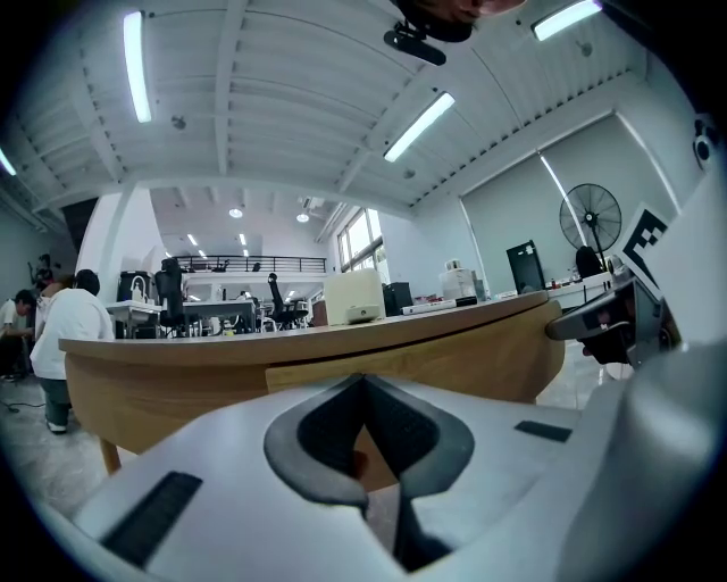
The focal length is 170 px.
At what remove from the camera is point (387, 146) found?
214.9cm

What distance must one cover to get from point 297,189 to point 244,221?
4.151 meters

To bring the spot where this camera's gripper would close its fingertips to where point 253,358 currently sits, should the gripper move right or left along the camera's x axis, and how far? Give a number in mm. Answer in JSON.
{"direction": "left", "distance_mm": 78}

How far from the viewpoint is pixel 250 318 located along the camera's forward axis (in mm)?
1567

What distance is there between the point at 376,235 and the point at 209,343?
5.701 m

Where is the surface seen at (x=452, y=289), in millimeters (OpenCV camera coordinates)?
(175, -4, 316)

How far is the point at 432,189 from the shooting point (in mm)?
3295

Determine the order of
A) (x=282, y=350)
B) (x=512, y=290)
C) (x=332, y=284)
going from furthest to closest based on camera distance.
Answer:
(x=512, y=290) → (x=332, y=284) → (x=282, y=350)

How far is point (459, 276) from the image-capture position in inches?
12.01

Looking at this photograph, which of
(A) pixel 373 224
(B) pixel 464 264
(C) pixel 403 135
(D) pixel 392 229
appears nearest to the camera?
(C) pixel 403 135

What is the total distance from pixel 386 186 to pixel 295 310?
297.2cm

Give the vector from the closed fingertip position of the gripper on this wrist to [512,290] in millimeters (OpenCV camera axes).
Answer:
(2541, -68, 2292)

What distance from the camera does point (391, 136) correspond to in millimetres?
2007

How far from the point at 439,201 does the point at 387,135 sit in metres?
1.886

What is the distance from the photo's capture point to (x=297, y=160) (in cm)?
219.3

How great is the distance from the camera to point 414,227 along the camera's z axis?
3.983 meters

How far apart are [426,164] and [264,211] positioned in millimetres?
5422

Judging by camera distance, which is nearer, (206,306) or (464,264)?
(206,306)

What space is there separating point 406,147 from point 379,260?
373.4 cm

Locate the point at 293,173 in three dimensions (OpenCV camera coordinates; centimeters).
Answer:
(-116.6, -196.7, 242.0)

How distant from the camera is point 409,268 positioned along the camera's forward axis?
165.40 inches

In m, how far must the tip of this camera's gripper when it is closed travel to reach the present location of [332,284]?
0.263

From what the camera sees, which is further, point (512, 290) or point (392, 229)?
point (392, 229)

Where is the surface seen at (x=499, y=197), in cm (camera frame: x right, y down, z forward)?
(247.6, -172.4, 243.1)

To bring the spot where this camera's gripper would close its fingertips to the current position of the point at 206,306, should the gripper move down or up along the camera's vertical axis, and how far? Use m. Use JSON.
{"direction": "down", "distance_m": 0.093}

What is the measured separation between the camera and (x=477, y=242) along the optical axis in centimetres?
286.6

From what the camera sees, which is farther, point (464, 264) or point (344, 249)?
point (344, 249)
